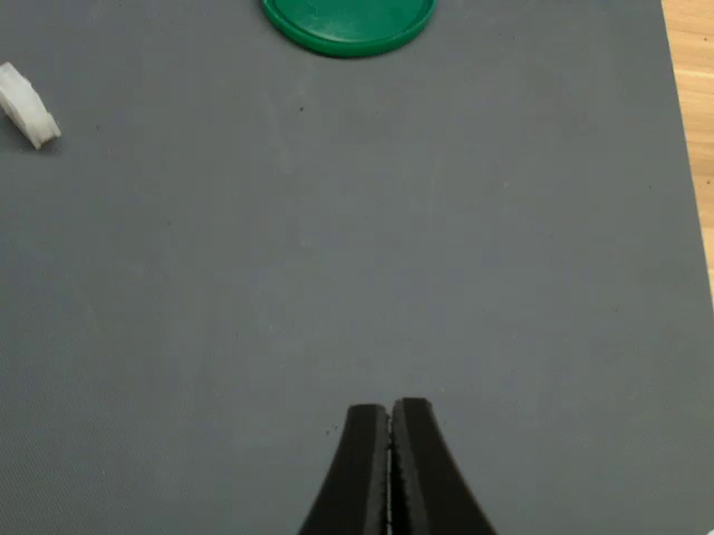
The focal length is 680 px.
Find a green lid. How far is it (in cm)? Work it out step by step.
Location: (346, 28)
Endpoints: (278, 28), (423, 28)
Size in pixels = 423 - 278 = 145 px
Physical size ≈ 7.1 cm
Depth = focal length * physical size / size in pixels = 680 * 7.1 / 145 = 33.3 cm
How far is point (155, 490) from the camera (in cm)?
22.9
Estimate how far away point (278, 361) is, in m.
0.250
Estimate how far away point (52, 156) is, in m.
0.284
